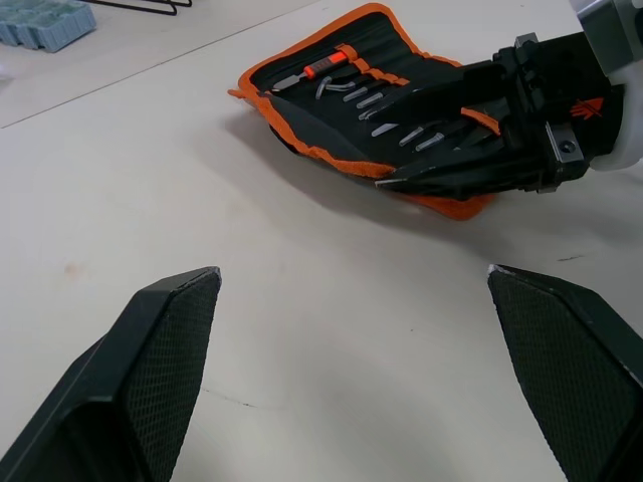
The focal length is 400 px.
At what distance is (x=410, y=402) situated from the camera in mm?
144

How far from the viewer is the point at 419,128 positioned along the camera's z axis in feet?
0.822

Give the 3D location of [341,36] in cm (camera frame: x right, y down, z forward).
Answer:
(1.7, -16.7, 32.5)

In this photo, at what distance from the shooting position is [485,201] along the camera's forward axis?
21.1cm

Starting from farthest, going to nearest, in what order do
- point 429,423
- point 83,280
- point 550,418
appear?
point 83,280
point 429,423
point 550,418

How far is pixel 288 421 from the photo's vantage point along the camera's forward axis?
0.460ft

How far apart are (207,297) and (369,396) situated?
0.271ft

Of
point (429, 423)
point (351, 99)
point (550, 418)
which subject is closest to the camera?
point (550, 418)

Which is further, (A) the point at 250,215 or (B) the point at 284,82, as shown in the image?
(B) the point at 284,82

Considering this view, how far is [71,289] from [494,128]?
0.246m

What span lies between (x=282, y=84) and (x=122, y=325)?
258 millimetres

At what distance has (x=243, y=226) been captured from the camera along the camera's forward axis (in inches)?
8.06

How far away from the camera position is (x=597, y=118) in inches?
6.72

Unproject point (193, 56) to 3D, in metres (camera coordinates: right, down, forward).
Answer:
(-0.108, -0.154, 0.333)

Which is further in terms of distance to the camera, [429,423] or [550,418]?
[429,423]

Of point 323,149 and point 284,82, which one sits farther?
point 284,82

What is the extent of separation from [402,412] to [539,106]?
139mm

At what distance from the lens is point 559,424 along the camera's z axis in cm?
7.3

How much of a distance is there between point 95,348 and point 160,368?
0.011m

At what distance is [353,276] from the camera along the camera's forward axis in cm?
18.5

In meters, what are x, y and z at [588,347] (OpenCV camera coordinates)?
(0.045, 0.018, 0.065)

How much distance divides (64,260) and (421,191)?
0.179 m

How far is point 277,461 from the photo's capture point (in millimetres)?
131
